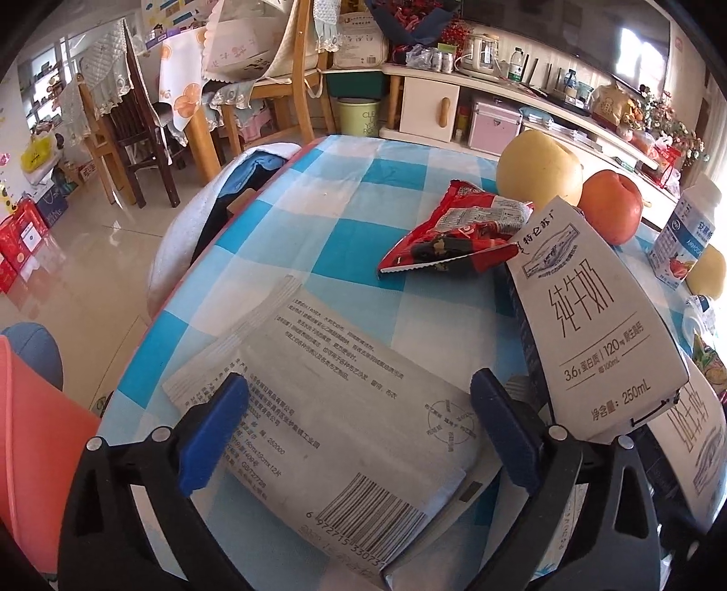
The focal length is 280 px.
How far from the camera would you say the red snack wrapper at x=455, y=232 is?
14.6 cm.
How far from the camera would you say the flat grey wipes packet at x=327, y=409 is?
11.1 cm.
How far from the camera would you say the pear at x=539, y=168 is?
15.7 cm.
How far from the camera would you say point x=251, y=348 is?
13.3 cm.
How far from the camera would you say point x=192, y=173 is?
122.6 cm.
